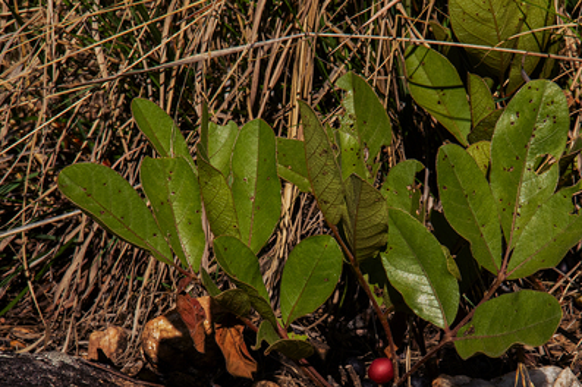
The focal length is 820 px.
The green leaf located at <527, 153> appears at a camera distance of 390 millimetres.
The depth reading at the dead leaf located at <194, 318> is 387 millimetres.
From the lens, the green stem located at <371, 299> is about 395 millimetres away.
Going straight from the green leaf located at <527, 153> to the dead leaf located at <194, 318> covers 176 millimetres.
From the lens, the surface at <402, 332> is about 440 millimetres away.
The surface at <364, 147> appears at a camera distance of 419 millimetres.
